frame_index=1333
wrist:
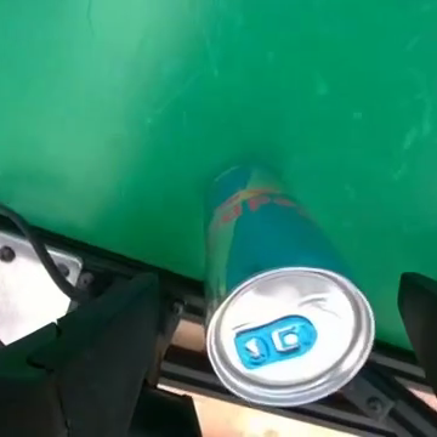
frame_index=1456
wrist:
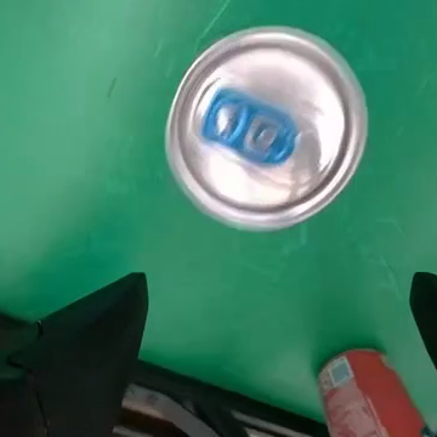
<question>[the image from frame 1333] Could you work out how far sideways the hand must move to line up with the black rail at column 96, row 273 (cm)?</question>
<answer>Left by 9.7cm.</answer>
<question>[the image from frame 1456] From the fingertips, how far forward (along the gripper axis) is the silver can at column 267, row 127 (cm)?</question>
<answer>14.5cm.</answer>
